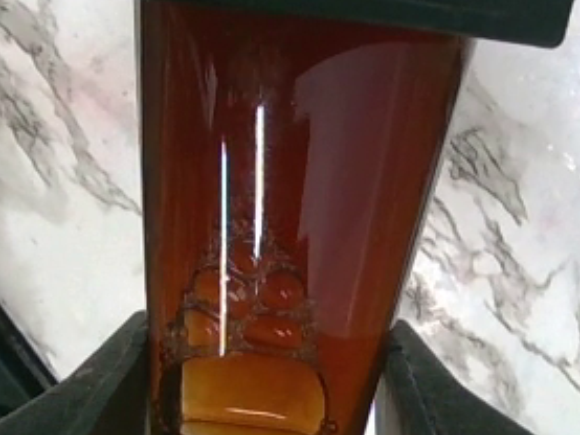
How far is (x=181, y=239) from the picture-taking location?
0.384 ft

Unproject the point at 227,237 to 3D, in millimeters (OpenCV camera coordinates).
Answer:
(-9, 3, 115)

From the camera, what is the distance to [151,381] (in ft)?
0.399

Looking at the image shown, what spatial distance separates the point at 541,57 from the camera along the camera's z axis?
28.2 cm

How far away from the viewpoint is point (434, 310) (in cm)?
31.6

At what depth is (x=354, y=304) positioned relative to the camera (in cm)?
12.0

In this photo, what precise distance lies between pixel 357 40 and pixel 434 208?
199 millimetres

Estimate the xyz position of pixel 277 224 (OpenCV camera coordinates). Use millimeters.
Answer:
(-2, 1, 114)

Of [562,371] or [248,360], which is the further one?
[562,371]

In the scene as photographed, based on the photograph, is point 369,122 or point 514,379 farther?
point 514,379

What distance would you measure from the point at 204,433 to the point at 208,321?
0.017m

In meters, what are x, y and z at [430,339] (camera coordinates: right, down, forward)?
(0.055, 0.048, 0.320)

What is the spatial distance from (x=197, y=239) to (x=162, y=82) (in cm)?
2.3

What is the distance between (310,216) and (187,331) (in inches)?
0.98

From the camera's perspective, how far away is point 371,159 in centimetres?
11.6

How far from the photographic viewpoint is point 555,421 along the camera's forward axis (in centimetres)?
31.8

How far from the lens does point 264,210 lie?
113mm

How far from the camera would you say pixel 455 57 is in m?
0.122

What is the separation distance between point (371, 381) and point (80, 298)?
245 mm

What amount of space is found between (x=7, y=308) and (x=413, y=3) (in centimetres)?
29.8
